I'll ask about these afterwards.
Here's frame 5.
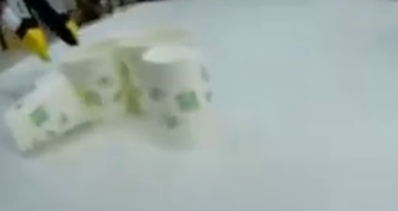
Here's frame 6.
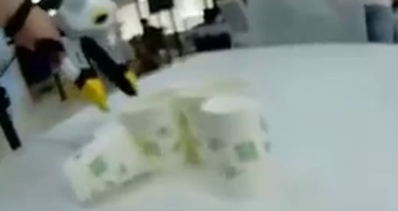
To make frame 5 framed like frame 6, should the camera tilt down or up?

up

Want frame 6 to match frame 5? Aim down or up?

down

